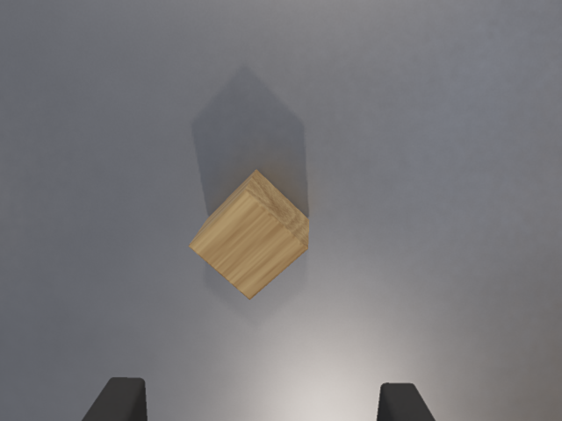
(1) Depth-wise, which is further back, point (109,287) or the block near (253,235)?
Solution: point (109,287)
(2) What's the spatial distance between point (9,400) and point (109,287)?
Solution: about 10.4 centimeters
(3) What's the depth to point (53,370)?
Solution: about 23.1 centimeters
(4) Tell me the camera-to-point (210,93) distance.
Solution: about 17.5 centimeters
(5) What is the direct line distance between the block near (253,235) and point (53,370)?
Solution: about 15.7 centimeters
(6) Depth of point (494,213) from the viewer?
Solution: about 18.3 centimeters
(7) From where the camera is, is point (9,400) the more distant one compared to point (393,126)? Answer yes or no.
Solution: yes
